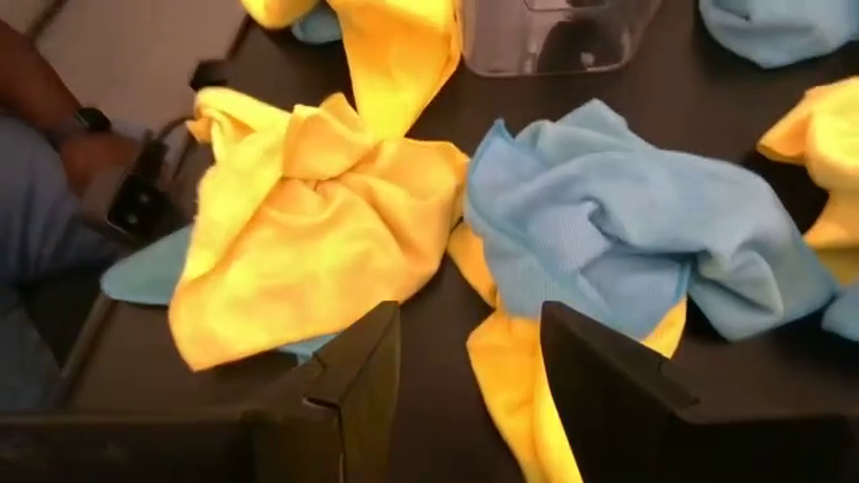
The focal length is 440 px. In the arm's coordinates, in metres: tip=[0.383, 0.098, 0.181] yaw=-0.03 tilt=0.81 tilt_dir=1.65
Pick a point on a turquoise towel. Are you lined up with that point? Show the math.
Turquoise towel: pixel (604, 228)
Going straight down, the gripper lands at: (479, 399)
Gap right in the picture ≈ 0.076 m
Gap up in the picture ≈ 0.088 m
Picture right, in the arm's axes = (cos(yaw), sin(yaw)) = (cos(-0.03), sin(-0.03)) = (1.000, -0.030)
Picture up, in the arm's axes = (-sin(yaw), cos(yaw)) = (0.030, 1.000)
Move = gap right · picture right + gap up · picture up = 0.076 · (1.000, -0.030) + 0.088 · (0.030, 1.000) = (0.079, 0.086) m
Target = tip + move = (0.383, 0.098) + (0.079, 0.086) = (0.462, 0.184) m
Length of the move = √(0.079² + 0.086²) = 0.117 m
Lined up (within 0.02 m)? 0.117 ≥ 0.02, so no
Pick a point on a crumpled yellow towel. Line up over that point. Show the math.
Crumpled yellow towel: pixel (297, 228)
Going straight down, the gripper lands at: (479, 399)
Gap right in the picture ≈ -0.113 m
Gap up in the picture ≈ 0.101 m
Picture right, in the arm's axes = (cos(yaw), sin(yaw)) = (cos(-0.03), sin(-0.03)) = (1.000, -0.030)
Picture up, in the arm's axes = (-sin(yaw), cos(yaw)) = (0.030, 1.000)
Move = gap right · picture right + gap up · picture up = -0.113 · (1.000, -0.030) + 0.101 · (0.030, 1.000) = (-0.110, 0.104) m
Target = tip + move = (0.383, 0.098) + (-0.110, 0.104) = (0.273, 0.202) m
Length of the move = √((-0.110)² + 0.104²) = 0.151 m
Lined up to begin with (within 0.02 m)? 0.151 ≥ 0.02, so no
